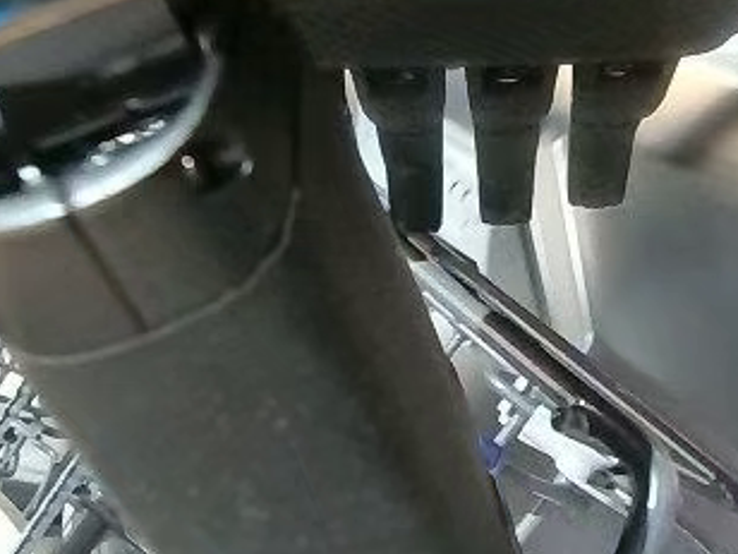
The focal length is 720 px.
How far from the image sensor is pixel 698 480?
0.134 meters

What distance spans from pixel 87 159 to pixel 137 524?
0.123ft

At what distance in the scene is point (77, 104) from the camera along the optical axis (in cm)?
5.7

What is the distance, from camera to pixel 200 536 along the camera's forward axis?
7.1cm

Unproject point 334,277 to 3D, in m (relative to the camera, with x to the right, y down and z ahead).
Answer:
(-0.003, 0.000, 0.063)

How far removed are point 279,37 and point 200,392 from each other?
2.9cm

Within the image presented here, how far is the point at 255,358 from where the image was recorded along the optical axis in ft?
0.201

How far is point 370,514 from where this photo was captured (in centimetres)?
7.1

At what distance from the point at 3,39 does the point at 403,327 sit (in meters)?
0.038

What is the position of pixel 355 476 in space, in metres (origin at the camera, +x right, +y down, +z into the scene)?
(-0.001, 0.019, 0.068)

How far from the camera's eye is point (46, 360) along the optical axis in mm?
64

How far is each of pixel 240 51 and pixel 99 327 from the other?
0.024 metres

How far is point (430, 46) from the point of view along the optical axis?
0.072 meters

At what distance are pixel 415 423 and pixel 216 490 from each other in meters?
0.020

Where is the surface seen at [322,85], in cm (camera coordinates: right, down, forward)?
(-0.4, -1.6, 6.3)

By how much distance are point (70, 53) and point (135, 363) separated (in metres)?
0.023

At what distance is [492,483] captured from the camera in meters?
0.086

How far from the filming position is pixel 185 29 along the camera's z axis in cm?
5.4
